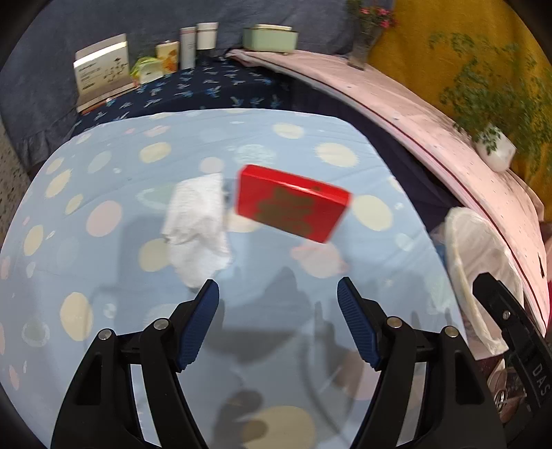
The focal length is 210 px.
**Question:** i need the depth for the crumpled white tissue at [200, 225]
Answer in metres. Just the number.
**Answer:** 0.166

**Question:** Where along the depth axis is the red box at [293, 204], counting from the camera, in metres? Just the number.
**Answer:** 0.171

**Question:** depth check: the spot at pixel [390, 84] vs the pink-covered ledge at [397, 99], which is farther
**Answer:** spot at pixel [390, 84]

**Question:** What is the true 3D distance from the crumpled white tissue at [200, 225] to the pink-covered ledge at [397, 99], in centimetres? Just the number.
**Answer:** 68.5

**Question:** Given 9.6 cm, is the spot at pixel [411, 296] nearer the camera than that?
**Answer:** No

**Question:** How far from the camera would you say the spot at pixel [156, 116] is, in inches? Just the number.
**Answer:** 12.0

